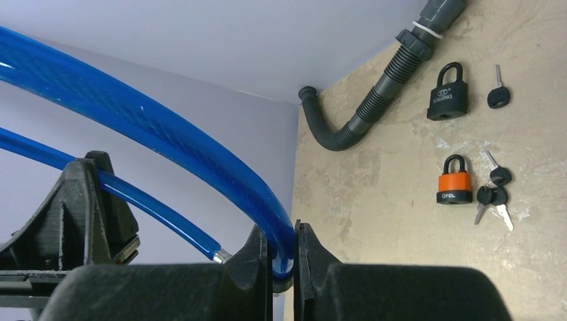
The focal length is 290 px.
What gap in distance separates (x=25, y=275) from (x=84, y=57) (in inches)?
30.13

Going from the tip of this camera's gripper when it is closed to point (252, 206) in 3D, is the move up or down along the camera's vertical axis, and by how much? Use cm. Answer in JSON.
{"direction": "up", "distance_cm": 2.1}

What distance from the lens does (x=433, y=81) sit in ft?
1.611

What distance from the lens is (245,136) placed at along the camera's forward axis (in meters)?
0.923

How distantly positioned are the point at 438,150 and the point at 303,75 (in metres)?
0.443

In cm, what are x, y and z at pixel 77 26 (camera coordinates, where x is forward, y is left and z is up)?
(68.2, 50.1, 32.7)

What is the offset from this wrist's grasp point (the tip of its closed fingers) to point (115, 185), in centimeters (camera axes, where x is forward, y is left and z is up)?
(6.6, 12.5, 2.0)

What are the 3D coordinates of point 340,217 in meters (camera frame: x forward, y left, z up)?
(0.674, -0.121, -0.123)

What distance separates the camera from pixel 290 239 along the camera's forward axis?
0.108m

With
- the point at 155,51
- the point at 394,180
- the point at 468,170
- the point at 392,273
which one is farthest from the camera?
the point at 155,51

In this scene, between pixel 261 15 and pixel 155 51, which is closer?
pixel 261 15

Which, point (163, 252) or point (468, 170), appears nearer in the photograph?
point (468, 170)

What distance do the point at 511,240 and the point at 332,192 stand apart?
1.330 ft

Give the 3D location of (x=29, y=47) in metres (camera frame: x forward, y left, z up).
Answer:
(0.066, 0.059, 0.027)

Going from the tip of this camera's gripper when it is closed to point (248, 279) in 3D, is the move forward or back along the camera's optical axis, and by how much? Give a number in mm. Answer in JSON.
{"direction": "back", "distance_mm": 76}

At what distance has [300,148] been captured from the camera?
92.6 centimetres

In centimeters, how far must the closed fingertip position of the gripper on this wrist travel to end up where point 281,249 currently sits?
4.0

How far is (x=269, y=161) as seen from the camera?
3.090 feet

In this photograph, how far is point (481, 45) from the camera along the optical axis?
0.422m

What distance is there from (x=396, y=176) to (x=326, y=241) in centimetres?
26.5

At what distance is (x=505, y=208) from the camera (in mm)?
360

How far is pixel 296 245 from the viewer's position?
0.106 metres

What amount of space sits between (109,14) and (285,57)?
1.307 feet

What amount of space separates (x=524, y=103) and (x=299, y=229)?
389 mm

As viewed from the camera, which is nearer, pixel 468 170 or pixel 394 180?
pixel 468 170

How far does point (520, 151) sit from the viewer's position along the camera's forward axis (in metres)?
0.355

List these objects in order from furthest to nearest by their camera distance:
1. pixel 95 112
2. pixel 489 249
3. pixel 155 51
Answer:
pixel 155 51 → pixel 489 249 → pixel 95 112
